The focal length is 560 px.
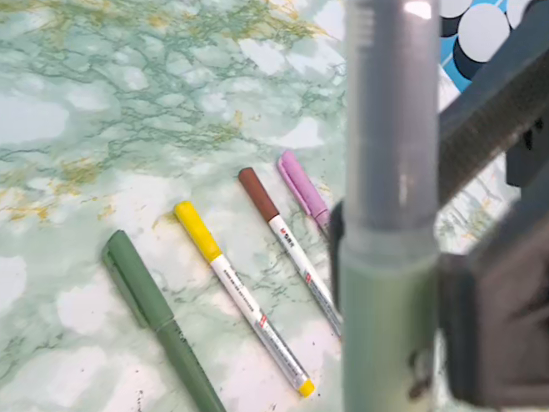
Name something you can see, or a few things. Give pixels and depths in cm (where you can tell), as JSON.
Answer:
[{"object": "dark green pen", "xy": [174, 343], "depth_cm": 33.9}, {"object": "pink pen", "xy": [303, 188], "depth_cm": 45.2}, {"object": "pale green pen", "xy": [386, 326]}, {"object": "yellow pen", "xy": [243, 299], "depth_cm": 37.6}, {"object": "brown pen", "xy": [288, 247], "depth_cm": 41.8}]

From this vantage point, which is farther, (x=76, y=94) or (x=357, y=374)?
(x=76, y=94)

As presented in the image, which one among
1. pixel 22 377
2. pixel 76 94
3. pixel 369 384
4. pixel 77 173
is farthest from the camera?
pixel 76 94

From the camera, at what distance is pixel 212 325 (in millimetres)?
366

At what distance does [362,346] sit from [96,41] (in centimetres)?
41.6

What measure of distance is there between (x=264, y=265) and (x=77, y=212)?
0.124 meters

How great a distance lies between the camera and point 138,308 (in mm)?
345

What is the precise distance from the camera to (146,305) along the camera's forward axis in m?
0.342

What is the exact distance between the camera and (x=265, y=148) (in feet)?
1.537

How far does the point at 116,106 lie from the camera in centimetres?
41.4

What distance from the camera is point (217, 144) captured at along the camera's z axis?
0.443 m

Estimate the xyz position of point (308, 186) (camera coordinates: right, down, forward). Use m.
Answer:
(0.032, -0.017, 0.453)

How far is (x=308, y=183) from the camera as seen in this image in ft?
1.491

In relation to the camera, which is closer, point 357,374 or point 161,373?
point 357,374

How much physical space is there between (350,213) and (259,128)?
1.380 feet

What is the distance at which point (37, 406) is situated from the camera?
301 millimetres

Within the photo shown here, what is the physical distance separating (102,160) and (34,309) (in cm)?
10.0

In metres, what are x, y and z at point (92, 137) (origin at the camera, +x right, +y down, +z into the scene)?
(-0.113, -0.045, 0.390)
